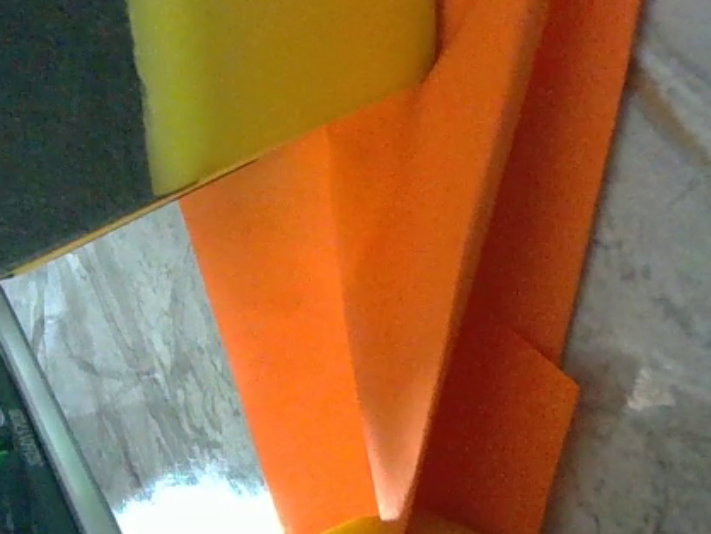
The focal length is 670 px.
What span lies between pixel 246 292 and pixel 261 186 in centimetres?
2.1

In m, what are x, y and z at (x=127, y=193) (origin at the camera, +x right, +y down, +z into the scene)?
(-0.021, -0.007, 0.061)

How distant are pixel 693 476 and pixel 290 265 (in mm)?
72

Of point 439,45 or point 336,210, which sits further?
point 336,210

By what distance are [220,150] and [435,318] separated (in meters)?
0.033

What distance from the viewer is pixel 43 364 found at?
28.6 centimetres

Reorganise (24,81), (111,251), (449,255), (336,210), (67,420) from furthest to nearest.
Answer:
(67,420), (111,251), (336,210), (449,255), (24,81)

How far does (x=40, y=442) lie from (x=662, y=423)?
31.6 centimetres

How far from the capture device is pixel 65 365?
256 mm

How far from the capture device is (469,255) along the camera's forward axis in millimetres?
77

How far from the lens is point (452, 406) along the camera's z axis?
0.084 meters

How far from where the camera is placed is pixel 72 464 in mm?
268

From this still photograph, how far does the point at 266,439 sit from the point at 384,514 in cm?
4.4

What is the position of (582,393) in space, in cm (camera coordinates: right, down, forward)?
(2.5, 1.4, 7.1)

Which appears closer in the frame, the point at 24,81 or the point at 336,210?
the point at 24,81

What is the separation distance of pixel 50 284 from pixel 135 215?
21.6 cm

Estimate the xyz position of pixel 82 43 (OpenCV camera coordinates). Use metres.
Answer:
(-0.023, -0.019, 0.058)

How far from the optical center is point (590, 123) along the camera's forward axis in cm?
6.7

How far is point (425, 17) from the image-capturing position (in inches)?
3.07

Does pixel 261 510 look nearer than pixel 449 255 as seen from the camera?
No

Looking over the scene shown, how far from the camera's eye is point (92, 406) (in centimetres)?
23.2

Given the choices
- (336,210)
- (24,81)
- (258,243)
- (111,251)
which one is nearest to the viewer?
(24,81)

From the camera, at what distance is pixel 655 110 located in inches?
2.43
